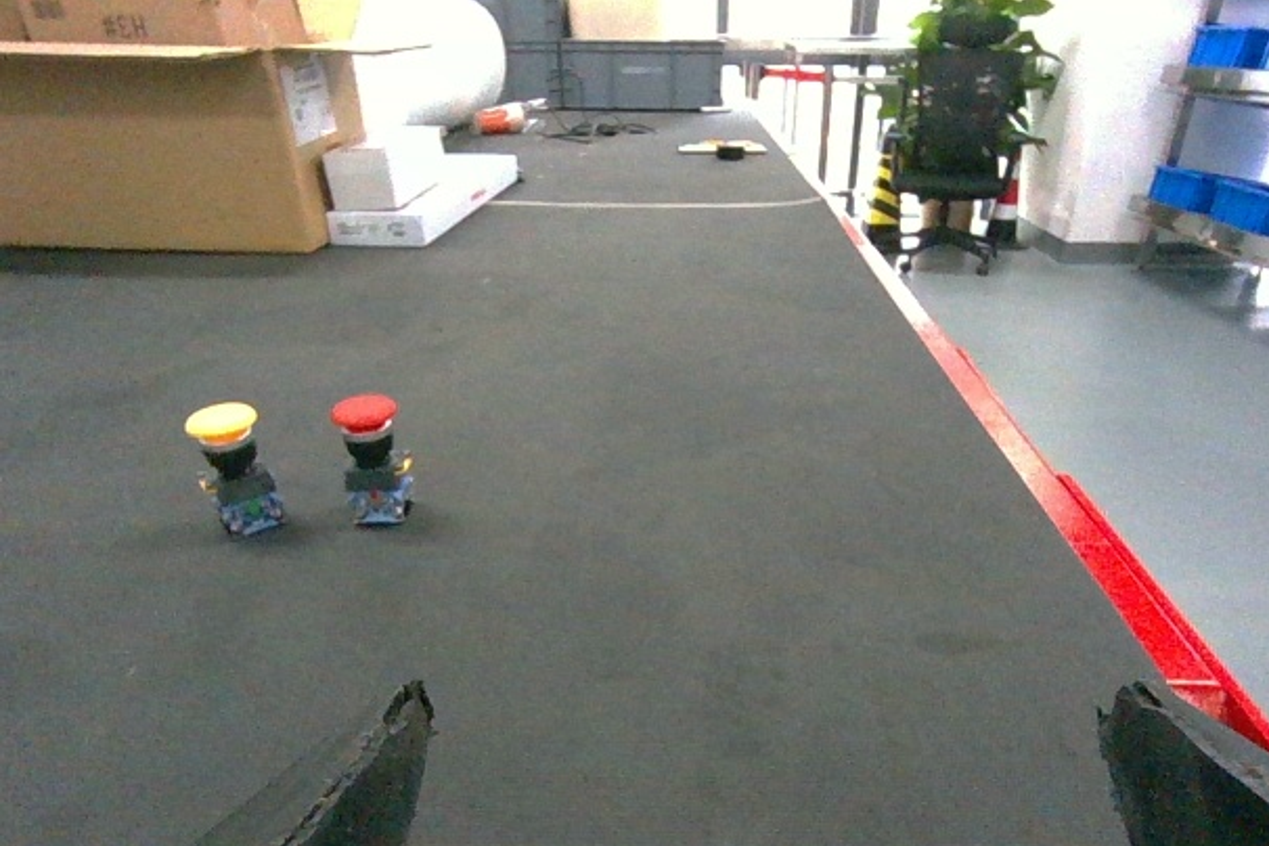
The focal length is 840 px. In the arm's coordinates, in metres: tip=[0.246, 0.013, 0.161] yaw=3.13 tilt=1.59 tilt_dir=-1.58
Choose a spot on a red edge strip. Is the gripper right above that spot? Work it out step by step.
Red edge strip: pixel (1198, 677)
Spot straight below the gripper: below the image
Offset right in the image ≈ 0.253 m
Offset up in the image ≈ 0.268 m
Image right, in the arm's axes = (cos(yaw), sin(yaw)) = (cos(3.13), sin(3.13)) = (-1.000, 0.012)
Image up, in the arm's axes = (-sin(yaw), cos(yaw)) = (-0.012, -1.000)
Move = offset right × image right + offset up × image up = 0.253 × (-1.000, 0.012) + 0.268 × (-0.012, -1.000) = (-0.256, -0.265) m
Target = tip + move = (0.246, 0.013) + (-0.256, -0.265) = (-0.010, -0.252) m
Length of the move = √((-0.256)² + (-0.265)²) = 0.368 m
Lined up (within 0.02 m)? 0.368 ≥ 0.02, so no
